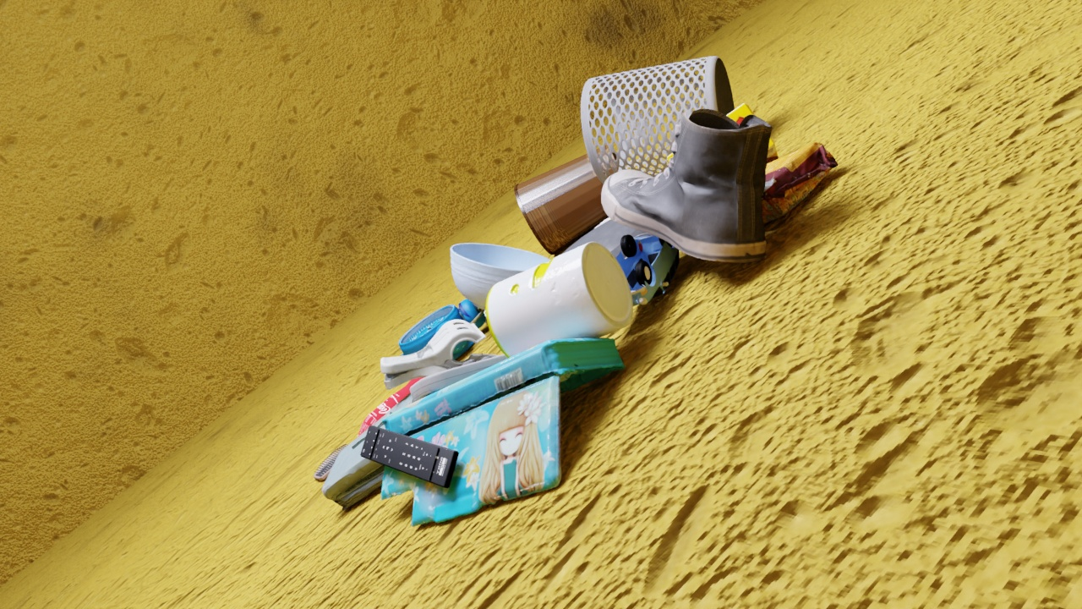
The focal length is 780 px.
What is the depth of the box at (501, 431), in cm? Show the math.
Edge pixels: (383, 472), (621, 368)
True span: about 22.3 cm
Span in pixels = sqrt((621 - 383)^2 + (472 - 368)^2) = 260 px
Depth = focal length * true span / span in pixels = 780 * 22.3 / 260 = 66.9 cm
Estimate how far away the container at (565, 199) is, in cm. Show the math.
Edge pixels: (525, 220), (601, 182)
True span: about 14.0 cm
Span in pixels = sqrt((601 - 525)^2 + (220 - 182)^2) = 85 px
Depth = focal length * true span / span in pixels = 780 * 14.0 / 85 = 128.5 cm
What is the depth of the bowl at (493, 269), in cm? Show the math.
Edge pixels: (450, 260), (548, 260)
True span: about 13.9 cm
Span in pixels = 548 - 450 = 98 px
Depth = focal length * true span / span in pixels = 780 * 13.9 / 98 = 110.6 cm
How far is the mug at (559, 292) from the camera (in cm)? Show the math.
Edge pixels: (491, 332), (626, 277)
True span: about 13.0 cm
Span in pixels = sqrt((626 - 491)^2 + (332 - 277)^2) = 146 px
Depth = focal length * true span / span in pixels = 780 * 13.0 / 146 = 69.5 cm
